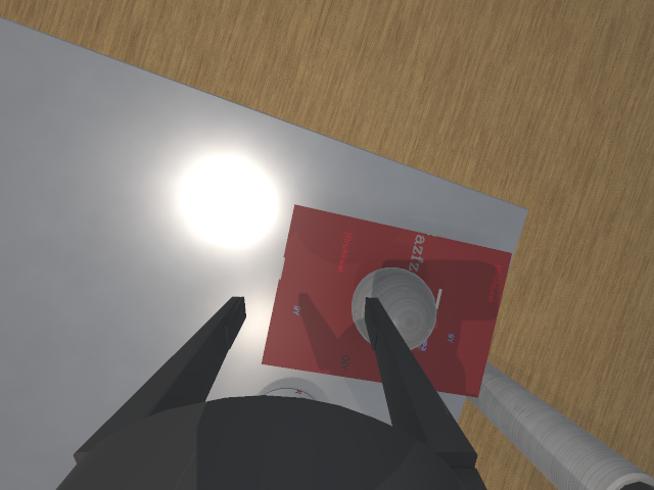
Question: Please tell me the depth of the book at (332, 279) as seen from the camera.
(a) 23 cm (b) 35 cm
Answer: (a) 23 cm

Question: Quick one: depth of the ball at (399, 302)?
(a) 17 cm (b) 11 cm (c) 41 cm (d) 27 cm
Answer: (a) 17 cm

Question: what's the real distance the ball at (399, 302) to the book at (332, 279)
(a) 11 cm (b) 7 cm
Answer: (b) 7 cm

